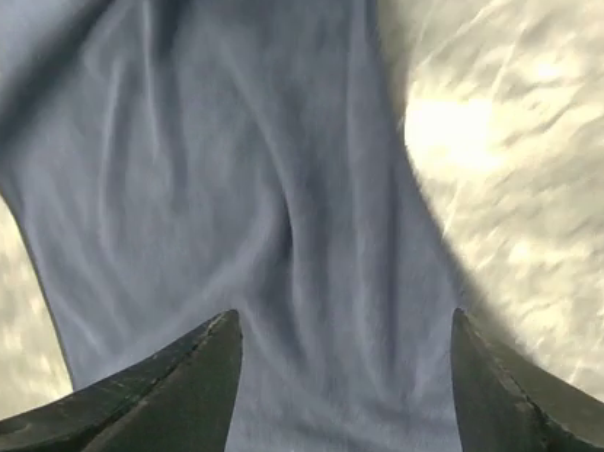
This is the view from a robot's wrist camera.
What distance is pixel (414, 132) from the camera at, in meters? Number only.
0.263
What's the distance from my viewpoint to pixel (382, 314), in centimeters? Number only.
27.4
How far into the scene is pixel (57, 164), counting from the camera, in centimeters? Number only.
37.3
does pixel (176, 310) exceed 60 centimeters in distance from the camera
No
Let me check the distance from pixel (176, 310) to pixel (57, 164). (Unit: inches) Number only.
4.8
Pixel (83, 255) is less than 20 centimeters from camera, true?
No
